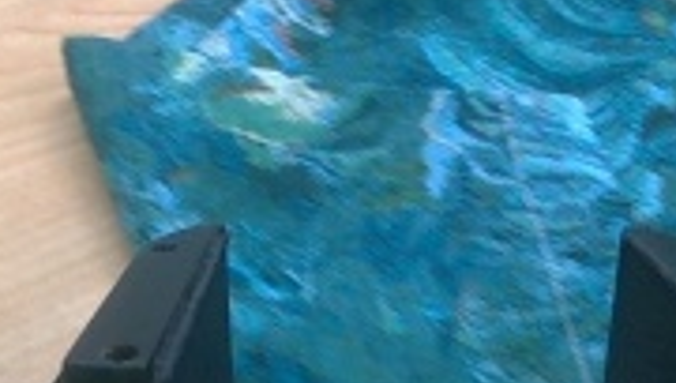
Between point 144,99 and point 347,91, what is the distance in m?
0.04

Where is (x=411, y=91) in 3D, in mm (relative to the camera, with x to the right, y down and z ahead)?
(15, -20, 166)

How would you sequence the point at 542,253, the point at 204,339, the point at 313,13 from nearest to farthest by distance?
the point at 204,339, the point at 542,253, the point at 313,13

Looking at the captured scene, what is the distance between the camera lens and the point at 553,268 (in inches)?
5.72

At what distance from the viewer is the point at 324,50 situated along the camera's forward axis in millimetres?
169

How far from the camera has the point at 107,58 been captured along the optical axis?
154 millimetres

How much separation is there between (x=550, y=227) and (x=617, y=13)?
0.207ft

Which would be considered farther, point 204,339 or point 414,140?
point 414,140

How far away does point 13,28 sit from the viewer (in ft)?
0.59

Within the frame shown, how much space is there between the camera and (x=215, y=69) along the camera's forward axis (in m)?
0.16

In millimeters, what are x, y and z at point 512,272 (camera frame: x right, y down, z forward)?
(31, 14, 143)

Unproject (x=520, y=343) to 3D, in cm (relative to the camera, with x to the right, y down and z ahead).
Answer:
(3.1, 2.6, 13.6)

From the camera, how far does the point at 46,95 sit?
16.8cm

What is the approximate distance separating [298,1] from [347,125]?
0.103ft

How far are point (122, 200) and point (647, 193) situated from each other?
0.325 feet

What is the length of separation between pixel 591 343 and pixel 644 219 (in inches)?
1.18

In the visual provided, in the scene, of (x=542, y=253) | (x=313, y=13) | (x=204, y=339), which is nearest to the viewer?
(x=204, y=339)

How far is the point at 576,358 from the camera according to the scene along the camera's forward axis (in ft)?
0.45

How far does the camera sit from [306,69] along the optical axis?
165mm

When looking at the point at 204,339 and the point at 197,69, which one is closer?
the point at 204,339

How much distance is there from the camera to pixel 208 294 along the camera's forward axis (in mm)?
89

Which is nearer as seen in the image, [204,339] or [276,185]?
[204,339]

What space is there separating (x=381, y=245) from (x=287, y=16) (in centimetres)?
5.6
